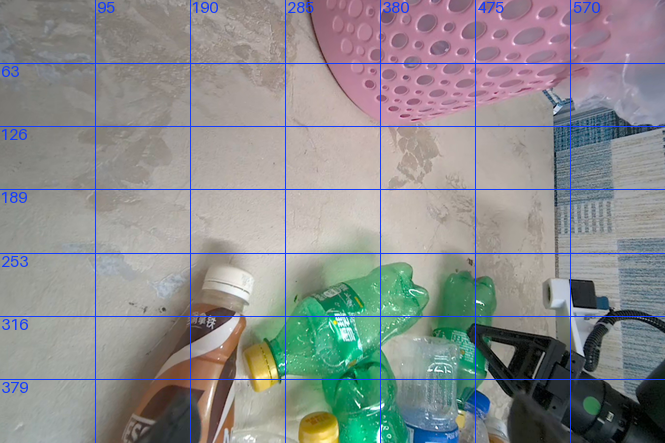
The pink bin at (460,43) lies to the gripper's right.
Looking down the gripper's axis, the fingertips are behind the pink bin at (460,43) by 20 cm.
